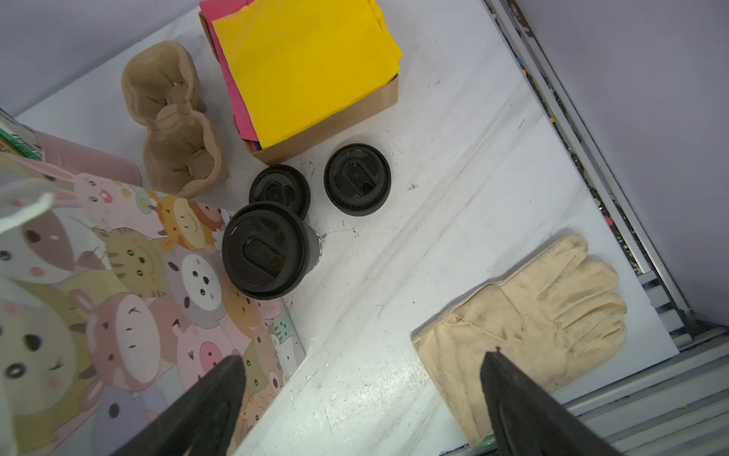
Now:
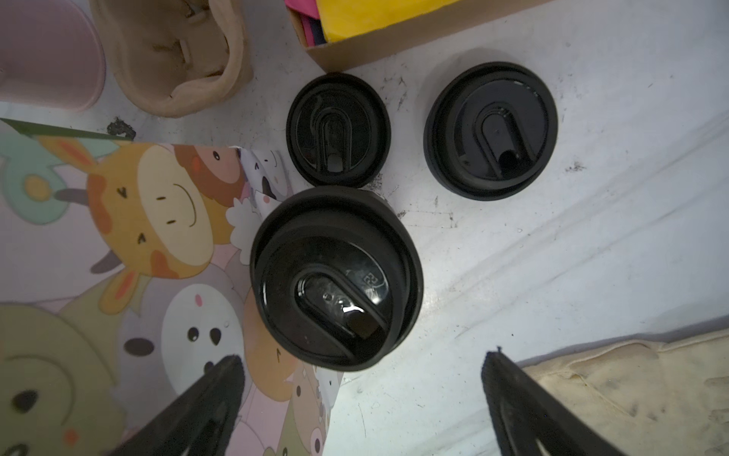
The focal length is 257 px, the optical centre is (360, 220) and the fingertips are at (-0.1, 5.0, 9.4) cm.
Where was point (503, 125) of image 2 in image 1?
[358, 170]
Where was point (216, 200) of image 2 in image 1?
[207, 226]
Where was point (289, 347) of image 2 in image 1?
[240, 283]
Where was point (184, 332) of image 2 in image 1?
[191, 272]
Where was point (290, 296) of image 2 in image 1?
[240, 253]
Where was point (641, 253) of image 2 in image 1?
[466, 226]
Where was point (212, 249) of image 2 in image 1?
[204, 244]
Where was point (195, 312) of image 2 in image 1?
[196, 265]
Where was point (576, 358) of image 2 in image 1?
[455, 305]
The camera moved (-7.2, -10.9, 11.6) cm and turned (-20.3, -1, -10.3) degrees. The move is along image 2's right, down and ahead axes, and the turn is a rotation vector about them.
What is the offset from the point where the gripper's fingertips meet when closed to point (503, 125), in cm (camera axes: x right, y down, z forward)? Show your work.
In image 1: (358, 170)
Lens distortion: small
Without the rotation = (358, 170) rotated by (20.3, 1, 10.3) degrees = (382, 65)
Shift in x = 382 − 503 = -121 px
Pixels from centre = 382 − 360 = 22 px
Depth = (focal length × move right − pixels from centre × move ahead) ÷ shift = (257 × (-7.2) − 22 × 11.6) ÷ (-121) = (-1850.4 − 255.2) ÷ (-121) = -2105.6 ÷ (-121) = 17.4 cm
Right of the camera ≈ 9.7 cm
Down from the camera ≈ -6.1 cm
From the fingertips = (right, down, depth) − fingertips = (9.7, -6.1, 17.4) − (-0.1, 5.0, 9.4) = (9.8, -11.1, 8.0) cm
Between the fingers? no
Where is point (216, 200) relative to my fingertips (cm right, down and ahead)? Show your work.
In image 1: (207, 226)
Lens distortion: small
Without the rotation = (207, 226) rotated by (20.3, 1, 10.3) degrees = (212, 103)
Shift in y = 103 − 200 = -97 px
Pixels from centre = 103 − 220 = -117 px
Depth = (focal length × move down − pixels from centre × move ahead) ÷ shift = (257 × (-10.9) − (-117) × 11.6) ÷ (-97) = (-2801.3 − (-1357.2)) ÷ (-97) = -1444.1 ÷ (-97) = 14.9 cm
Right of the camera = (x − centre x) × depth ÷ focal length = (216 − 360) × 14.9 ÷ 257 = -8.3 cm
Down from the camera = (y − centre y) × depth ÷ focal length = (200 − 220) × 14.9 ÷ 257 = -1.2 cm
From the fingertips = (right, down, depth) − fingertips = (-8.3, -1.2, 14.9) − (-0.1, 5.0, 9.4) = (-8.2, -6.2, 5.5) cm
Between the fingers? no
